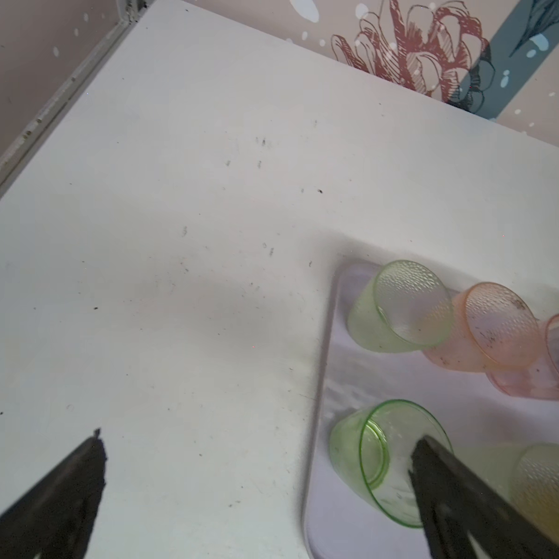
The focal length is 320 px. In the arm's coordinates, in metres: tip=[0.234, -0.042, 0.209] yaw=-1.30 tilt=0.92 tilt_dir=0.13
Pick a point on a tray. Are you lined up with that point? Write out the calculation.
Tray: pixel (347, 528)
Spot straight below the gripper: (209, 440)
Error right in the picture ≈ 0.118 m
Error up in the picture ≈ -0.064 m
Picture right, in the arm's axes = (cos(yaw), sin(yaw)) = (cos(-1.30), sin(-1.30)) = (0.267, -0.964)
Picture up, in the arm's axes = (-sin(yaw), cos(yaw)) = (0.964, 0.267)
Move = error right * picture right + error up * picture up = 0.118 * (0.267, -0.964) + (-0.064) * (0.964, 0.267) = (-0.030, -0.131) m
New position = tip + move = (0.234, -0.042) + (-0.030, -0.131) = (0.204, -0.173) m
Length of the move = sqrt((-0.030)^2 + (-0.131)^2) = 0.134 m
Lined up (within 0.02 m)? 0.134 >= 0.02, so no
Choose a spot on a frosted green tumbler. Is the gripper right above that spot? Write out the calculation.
Frosted green tumbler: pixel (375, 439)
Spot straight below the gripper: (209, 440)
Error right in the picture ≈ 0.151 m
Error up in the picture ≈ -0.001 m
Picture right, in the arm's axes = (cos(yaw), sin(yaw)) = (cos(-1.30), sin(-1.30)) = (0.267, -0.964)
Picture up, in the arm's axes = (-sin(yaw), cos(yaw)) = (0.964, 0.267)
Move = error right * picture right + error up * picture up = 0.151 * (0.267, -0.964) + (-0.001) * (0.964, 0.267) = (0.039, -0.146) m
New position = tip + move = (0.234, -0.042) + (0.039, -0.146) = (0.273, -0.188) m
Length of the move = sqrt(0.039^2 + (-0.146)^2) = 0.151 m
Lined up (within 0.02 m)? 0.151 >= 0.02, so no
